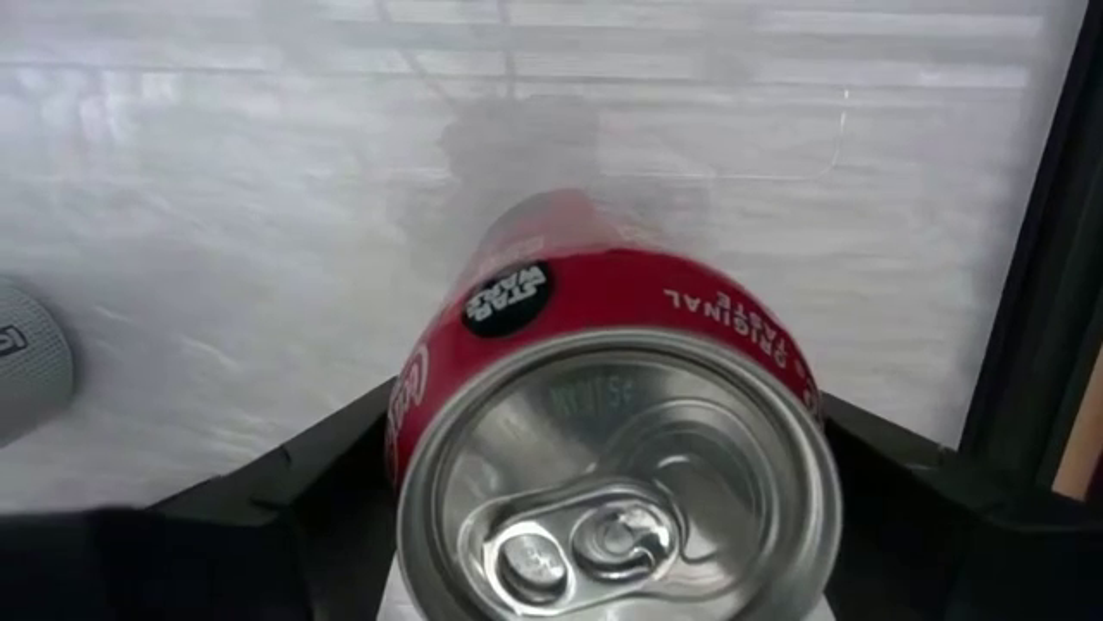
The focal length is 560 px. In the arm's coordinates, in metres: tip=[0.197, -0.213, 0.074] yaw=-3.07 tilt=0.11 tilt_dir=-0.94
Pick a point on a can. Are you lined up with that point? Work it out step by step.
Can: pixel (610, 456)
Going straight down, the gripper lands at: (603, 407)
Gap right in the picture ~ -0.001 m
Gap up in the picture ~ 0.010 m (measured parallel to the ground, though from here the point appears below the landing spot)
Picture right, in the arm's axes = (cos(yaw), sin(yaw)) = (cos(-3.07), sin(-3.07)) = (-0.997, -0.072)
Picture up, in the arm's axes = (-sin(yaw), cos(yaw)) = (0.072, -0.997)
Move = gap right * picture right + gap up * picture up = -0.001 * (-0.997, -0.072) + 0.010 * (0.072, -0.997) = (0.002, -0.010) m
Goal = tip + move = (0.197, -0.213) + (0.002, -0.010) = (0.199, -0.223) m
Length of the move = sqrt(0.002**2 + (-0.010)**2) = 0.010 m
Lined up (within 0.02 m)? 0.010 < 0.02, so yes
